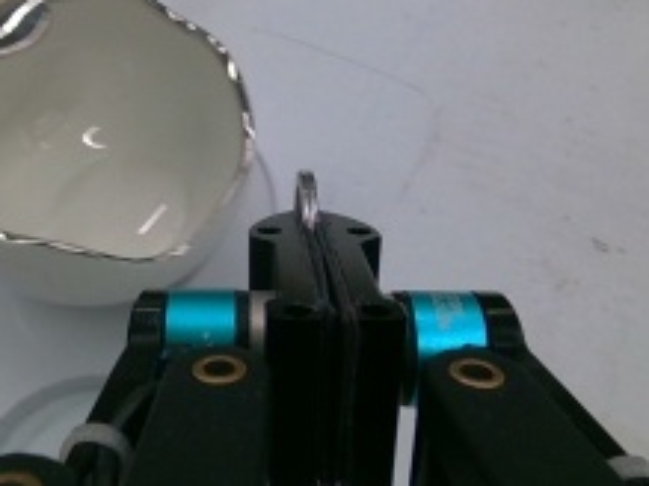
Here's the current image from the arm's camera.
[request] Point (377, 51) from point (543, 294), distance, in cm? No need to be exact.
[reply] Approx. 18 centimeters.
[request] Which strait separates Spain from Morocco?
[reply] The Strait of Gibraltar separates Spain from Morocco.
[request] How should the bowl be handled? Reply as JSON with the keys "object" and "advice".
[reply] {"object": "bowl", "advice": "Grip it gently and keep it level, and avoid knocking the rim."}
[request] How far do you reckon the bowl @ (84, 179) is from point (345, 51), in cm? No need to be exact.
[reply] Approx. 19 centimeters.
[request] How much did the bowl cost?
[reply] Can't tell from the photo.
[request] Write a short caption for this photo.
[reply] Robot gripper beside a metallic-rimmed bowl
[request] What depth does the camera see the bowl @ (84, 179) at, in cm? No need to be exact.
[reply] Approx. 30 centimeters.
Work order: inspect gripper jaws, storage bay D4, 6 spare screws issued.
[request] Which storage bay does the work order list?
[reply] The work order lists storage bay D4.
